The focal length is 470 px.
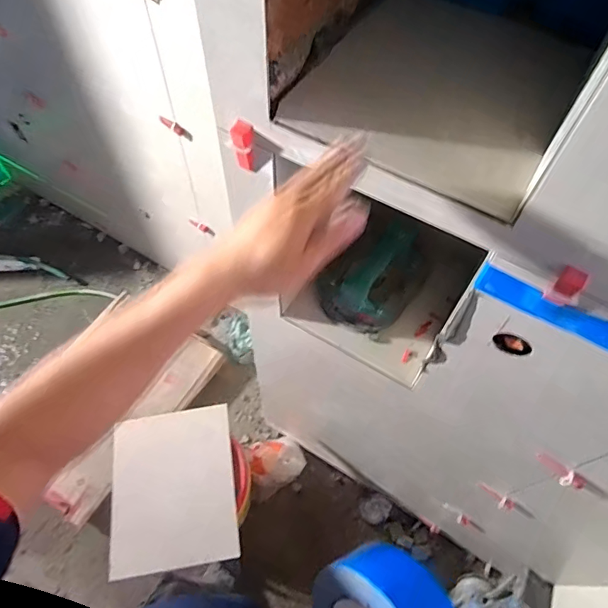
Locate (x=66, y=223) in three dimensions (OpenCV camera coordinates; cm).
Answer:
(-100.2, -33.9, 196.6)

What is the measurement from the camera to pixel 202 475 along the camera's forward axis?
1161mm

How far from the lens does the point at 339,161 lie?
0.395 m

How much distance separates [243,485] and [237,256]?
959mm

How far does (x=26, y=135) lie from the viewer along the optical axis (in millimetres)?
1677

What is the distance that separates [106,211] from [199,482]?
1.180 m

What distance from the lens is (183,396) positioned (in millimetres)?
1592

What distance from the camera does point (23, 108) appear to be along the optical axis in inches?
63.51

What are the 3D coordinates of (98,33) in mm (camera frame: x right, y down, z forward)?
(-612, -807, 1391)

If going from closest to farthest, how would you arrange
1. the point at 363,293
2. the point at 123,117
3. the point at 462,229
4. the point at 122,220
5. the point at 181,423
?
1. the point at 462,229
2. the point at 363,293
3. the point at 181,423
4. the point at 123,117
5. the point at 122,220

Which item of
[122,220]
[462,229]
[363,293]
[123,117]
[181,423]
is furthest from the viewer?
[122,220]

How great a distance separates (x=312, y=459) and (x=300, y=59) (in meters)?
1.182

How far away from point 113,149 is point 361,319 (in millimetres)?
1323

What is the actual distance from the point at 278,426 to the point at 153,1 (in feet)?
3.952

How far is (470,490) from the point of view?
1192 mm

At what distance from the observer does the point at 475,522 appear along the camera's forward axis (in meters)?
1.226

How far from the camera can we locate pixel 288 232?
1.178ft

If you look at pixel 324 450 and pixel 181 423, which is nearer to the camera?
pixel 181 423

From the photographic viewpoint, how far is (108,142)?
5.537 ft

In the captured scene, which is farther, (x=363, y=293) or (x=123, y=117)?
(x=123, y=117)

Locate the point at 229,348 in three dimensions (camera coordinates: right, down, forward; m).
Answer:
(-0.276, 0.163, 1.719)

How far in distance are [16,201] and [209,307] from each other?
2.006 metres

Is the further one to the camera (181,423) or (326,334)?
(181,423)
